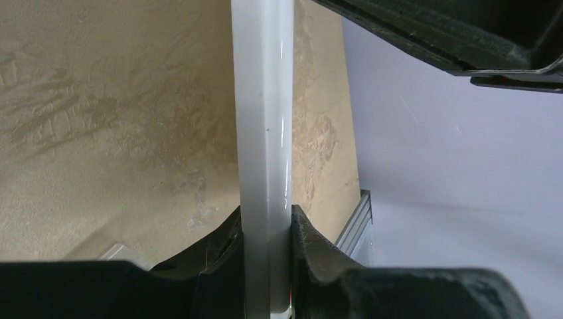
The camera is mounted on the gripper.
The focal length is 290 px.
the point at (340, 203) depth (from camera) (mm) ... 526
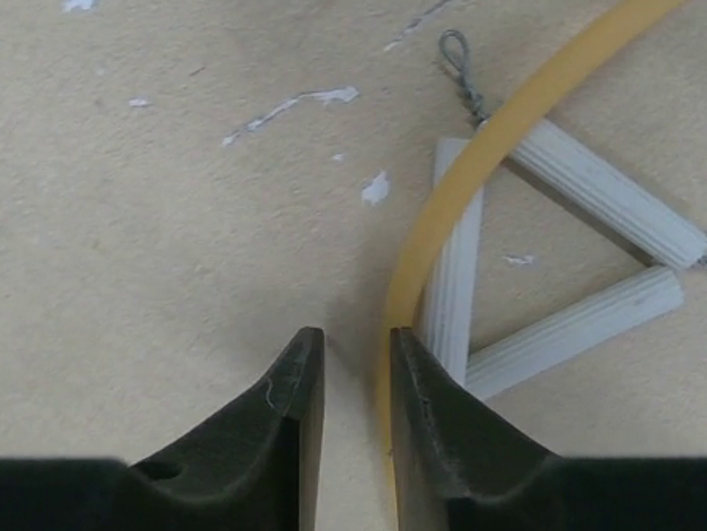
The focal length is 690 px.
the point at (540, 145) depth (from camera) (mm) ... 146
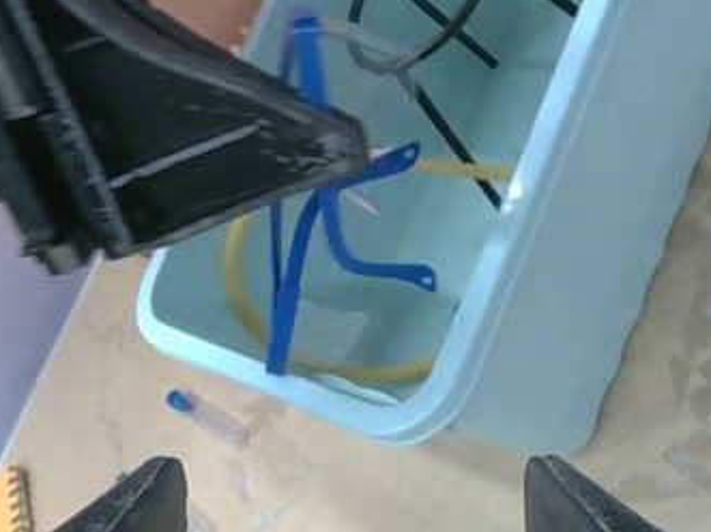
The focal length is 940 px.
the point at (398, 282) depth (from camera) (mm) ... 557
